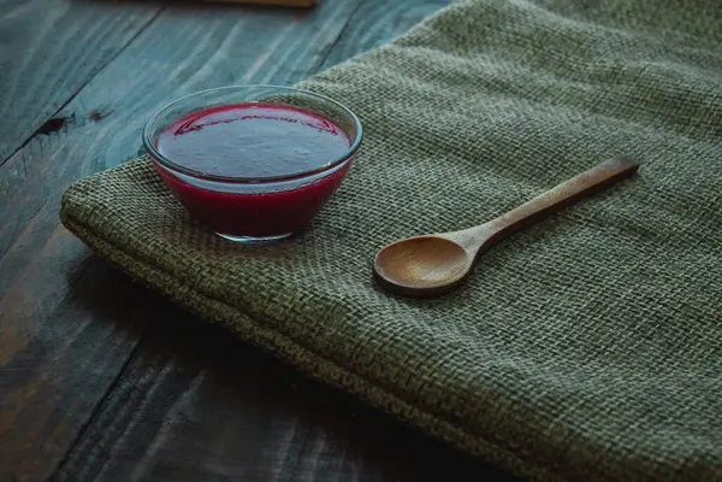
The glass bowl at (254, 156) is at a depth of 69.1 centimeters.
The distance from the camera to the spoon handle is 71.7 centimeters.
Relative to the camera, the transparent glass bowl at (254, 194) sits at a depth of 66.0 centimeters.
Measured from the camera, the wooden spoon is 67.7 centimeters away.
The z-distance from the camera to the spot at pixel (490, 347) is 61.8 centimeters.
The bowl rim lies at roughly 65.4 centimeters from the camera.
